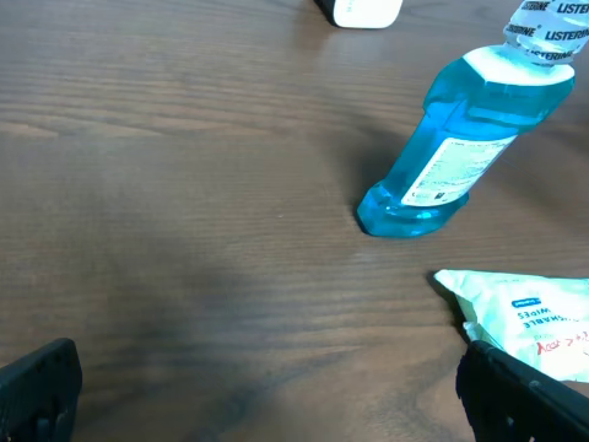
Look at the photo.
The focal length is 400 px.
Work out how far point (68, 405) is from the camera's viewpoint. Give it in cm. Roughly is fine. Digits only.
9
Tell me the distance between the camera and point (531, 216). Give it in cm. Roughly is fine. Digits only.
34
Could you figure out which of point (369, 270) and point (384, 375) is farther away?
point (369, 270)
